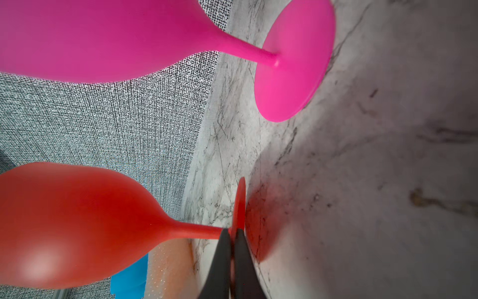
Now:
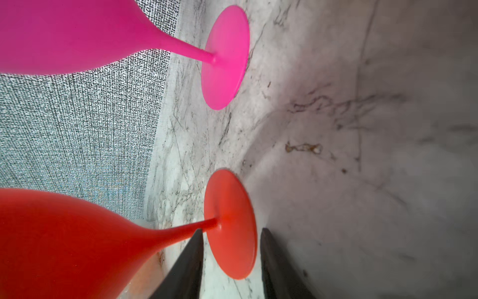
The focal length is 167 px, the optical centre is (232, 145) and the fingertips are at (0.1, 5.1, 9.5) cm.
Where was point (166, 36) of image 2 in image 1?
[224, 36]
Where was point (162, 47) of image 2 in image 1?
[218, 48]
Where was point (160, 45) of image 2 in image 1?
[216, 45]
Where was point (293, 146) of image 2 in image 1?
[432, 198]
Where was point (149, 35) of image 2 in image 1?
[208, 34]
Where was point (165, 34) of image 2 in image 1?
[223, 33]
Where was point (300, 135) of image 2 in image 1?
[454, 183]
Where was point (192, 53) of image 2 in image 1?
[249, 54]
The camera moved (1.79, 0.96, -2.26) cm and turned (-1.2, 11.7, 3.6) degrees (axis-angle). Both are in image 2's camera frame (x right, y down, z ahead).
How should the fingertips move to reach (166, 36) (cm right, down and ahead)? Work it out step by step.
Same point in image 1: (224, 36)
Lens distortion: small
With the camera's turn undone = (224, 36) rotated by (1.2, -11.7, -3.6) degrees = (181, 29)
Disparity in x = 181 - 166 = 15 px
Pixels from centre = 181 - 232 = -51 px
Depth = (focal length × move right - pixels from centre × move ahead) / disparity = (167 × 1.79 - (-51) × (-2.26)) / 15 = (298.93 - 115.26) / 15 = 183.67 / 15 = 12.2 cm
Right of the camera ≈ -4.9 cm
Down from the camera ≈ -7.3 cm
Offset = (right, down, depth) - fingertips = (-4.9, -7.3, 12.2) - (0.1, 5.1, 9.5) = (-5.0, -12.4, 2.7) cm
Between the fingers? no
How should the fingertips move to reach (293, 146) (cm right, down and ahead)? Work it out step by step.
Same point in image 1: (432, 198)
Lens distortion: small
With the camera's turn undone = (432, 198) rotated by (1.2, -11.7, -3.6) degrees = (366, 176)
Disparity in x = 366 - 293 = 73 px
Pixels from centre = 366 - 232 = 134 px
Depth = (focal length × move right - pixels from centre × move ahead) / disparity = (167 × 1.79 - 134 × (-2.26)) / 73 = (298.93 - (-302.84)) / 73 = 601.77 / 73 = 8.2 cm
Right of the camera = (x - centre x) × depth / focal length = (293 - 232) × 8.2 / 167 = 3.0 cm
Down from the camera = (y - centre y) × depth / focal length = (146 - 145) × 8.2 / 167 = 0.0 cm
Offset = (right, down, depth) - fingertips = (3.0, 0.0, 8.2) - (0.1, 5.1, 9.5) = (2.9, -5.1, -1.3) cm
Between the fingers? no
